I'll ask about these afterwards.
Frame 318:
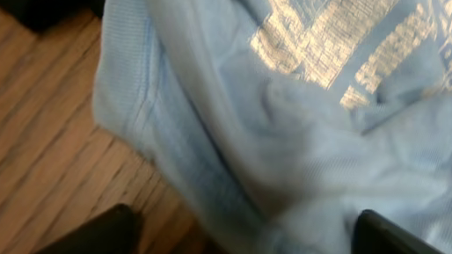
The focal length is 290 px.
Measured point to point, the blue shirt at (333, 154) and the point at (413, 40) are 0.074 meters apart.
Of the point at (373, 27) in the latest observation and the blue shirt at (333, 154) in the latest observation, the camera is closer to the blue shirt at (333, 154) in the latest observation.
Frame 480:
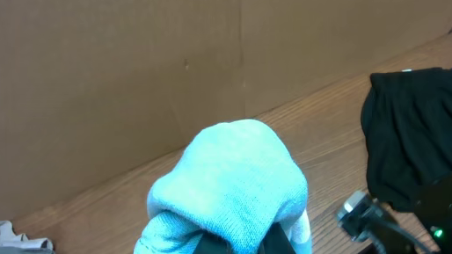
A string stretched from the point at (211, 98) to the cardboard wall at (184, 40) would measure 0.154 meters.
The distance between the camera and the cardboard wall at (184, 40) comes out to 0.419 meters.
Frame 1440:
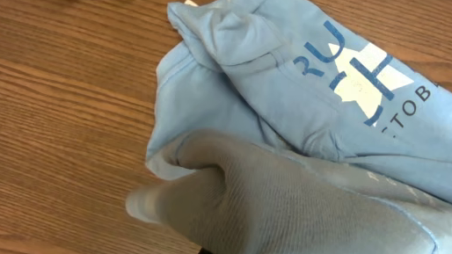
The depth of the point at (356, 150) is 0.266 meters.
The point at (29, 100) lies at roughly 0.292 meters from the camera.
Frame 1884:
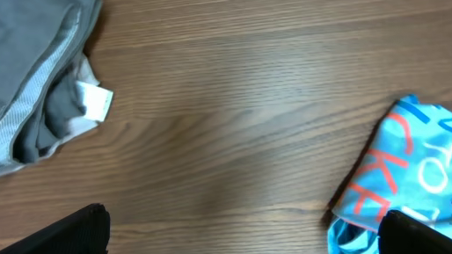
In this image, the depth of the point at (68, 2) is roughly 0.276 meters.
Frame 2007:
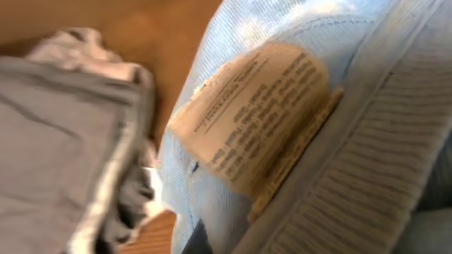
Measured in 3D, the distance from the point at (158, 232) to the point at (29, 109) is 0.202 meters.
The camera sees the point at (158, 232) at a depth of 0.368 meters.
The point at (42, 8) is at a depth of 0.321 meters.
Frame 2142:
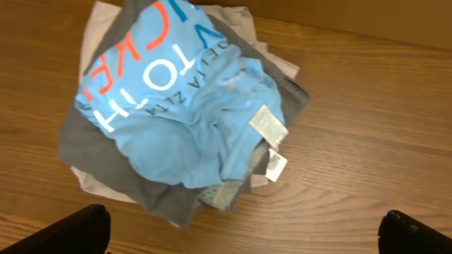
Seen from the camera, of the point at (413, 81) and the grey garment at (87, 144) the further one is the point at (413, 81).
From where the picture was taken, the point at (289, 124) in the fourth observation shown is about 0.344 meters away.
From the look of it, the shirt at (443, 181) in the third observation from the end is 0.287 meters from the camera.
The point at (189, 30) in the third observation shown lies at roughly 0.268 meters from the camera.
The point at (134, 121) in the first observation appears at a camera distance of 0.105 meters.
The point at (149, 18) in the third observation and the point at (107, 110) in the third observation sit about 0.098 meters from each other.
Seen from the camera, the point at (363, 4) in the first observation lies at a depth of 0.124 meters.
